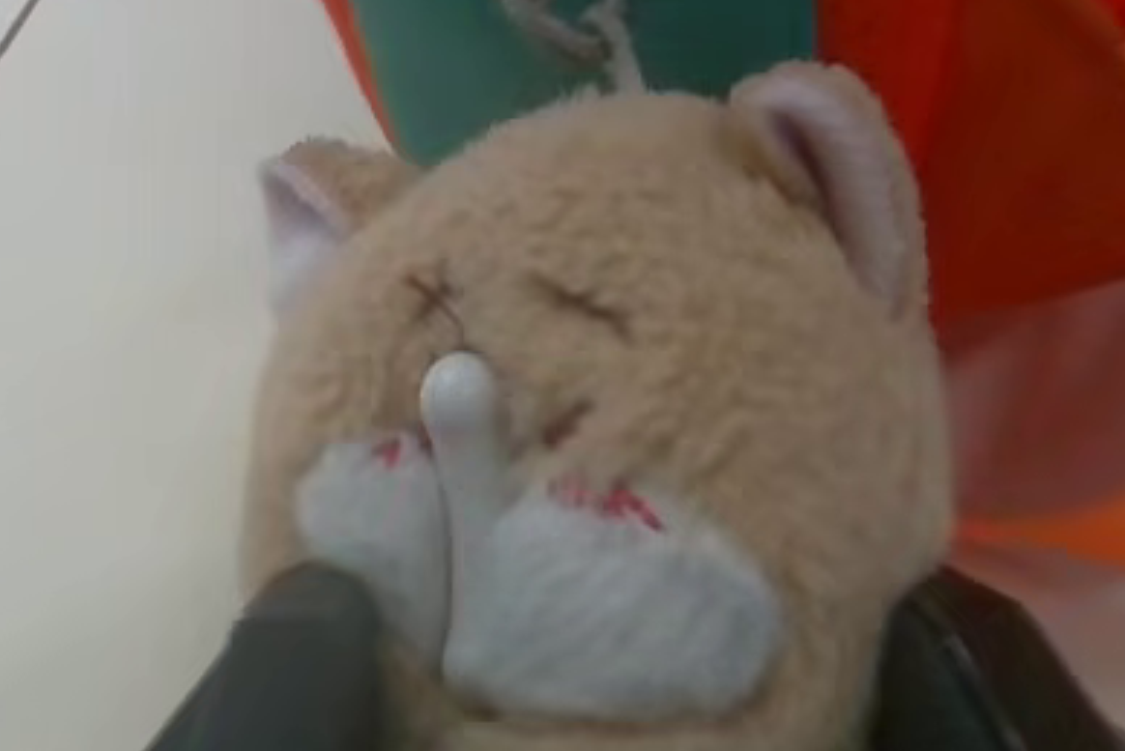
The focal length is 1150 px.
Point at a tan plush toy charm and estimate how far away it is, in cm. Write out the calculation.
Pixel: (601, 395)
Edge pixels: (247, 569), (949, 480)
Span in the image = sqrt((949 - 247)^2 + (569 - 480)^2) = 708 px
Physical span ≈ 5.4 cm
Distance from the camera = focal length * physical span / span in the image = 1150 * 5.4 / 708 = 8.8 cm
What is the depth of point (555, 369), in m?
0.082
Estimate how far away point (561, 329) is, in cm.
8.3
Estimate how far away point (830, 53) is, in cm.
10.4
